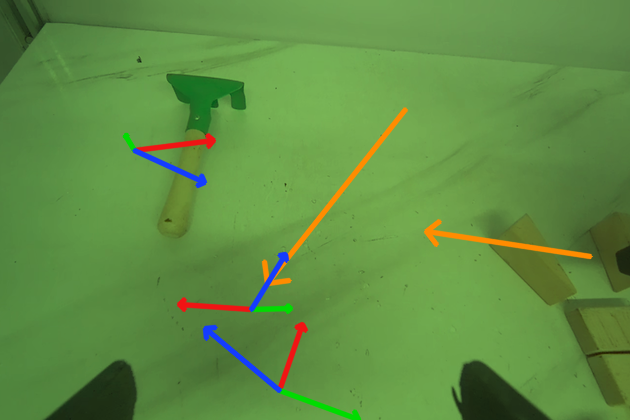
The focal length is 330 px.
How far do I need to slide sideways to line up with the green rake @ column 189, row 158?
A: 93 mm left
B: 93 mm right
A

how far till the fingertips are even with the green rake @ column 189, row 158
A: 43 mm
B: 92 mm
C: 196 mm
C

